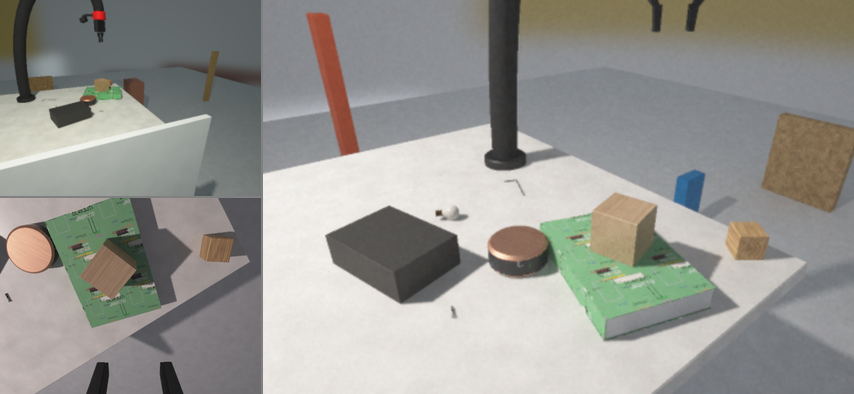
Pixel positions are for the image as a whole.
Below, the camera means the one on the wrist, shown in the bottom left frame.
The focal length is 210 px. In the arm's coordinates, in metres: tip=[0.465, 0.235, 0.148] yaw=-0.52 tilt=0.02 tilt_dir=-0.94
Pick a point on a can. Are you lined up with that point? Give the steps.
Can: pixel (31, 248)
Spot straight below the gripper: (131, 270)
Gap right in the picture ≈ -0.173 m
Gap up in the picture ≈ 0.026 m
Picture right, in the arm's axes = (cos(yaw), sin(yaw)) = (cos(-0.52), sin(-0.52)) = (0.868, -0.497)
Picture up, in the arm's axes = (-sin(yaw), cos(yaw)) = (0.497, 0.868)
Move = gap right × picture right + gap up × picture up = -0.173 × (0.868, -0.497) + 0.026 × (0.497, 0.868) = (-0.137, 0.109) m
Goal = tip + move = (0.465, 0.235) + (-0.137, 0.109) = (0.328, 0.344) m
Distance to move = √((-0.137)² + 0.109²) = 0.175 m
Lined up (within 0.02 m)? 0.175 ≥ 0.02, so no
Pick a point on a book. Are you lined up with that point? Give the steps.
Book: pixel (84, 243)
Spot straight below the gripper: (131, 270)
Gap right in the picture ≈ -0.080 m
Gap up in the picture ≈ 0.034 m
Picture right, in the arm's axes = (cos(yaw), sin(yaw)) = (cos(-0.52), sin(-0.52)) = (0.868, -0.497)
Picture up, in the arm's axes = (-sin(yaw), cos(yaw)) = (0.497, 0.868)
Move = gap right × picture right + gap up × picture up = -0.080 × (0.868, -0.497) + 0.034 × (0.497, 0.868) = (-0.053, 0.069) m
Goal = tip + move = (0.465, 0.235) + (-0.053, 0.069) = (0.412, 0.304) m
Distance to move = √((-0.053)² + 0.069²) = 0.087 m
Lined up (within 0.02 m)? 0.087 ≥ 0.02, so no
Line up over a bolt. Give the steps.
Bolt: pixel (8, 297)
Spot straight below the gripper: (131, 270)
Gap right in the picture ≈ -0.255 m
Gap up in the picture ≈ -0.079 m
Picture right, in the arm's axes = (cos(yaw), sin(yaw)) = (cos(-0.52), sin(-0.52)) = (0.868, -0.497)
Picture up, in the arm's axes = (-sin(yaw), cos(yaw)) = (0.497, 0.868)
Move = gap right × picture right + gap up × picture up = -0.255 × (0.868, -0.497) + (-0.079) × (0.497, 0.868) = (-0.261, 0.058) m
Goal = tip + move = (0.465, 0.235) + (-0.261, 0.058) = (0.204, 0.293) m
Distance to move = √((-0.261)² + 0.058²) = 0.267 m
Lined up already (within 0.02 m)? 0.267 ≥ 0.02, so no
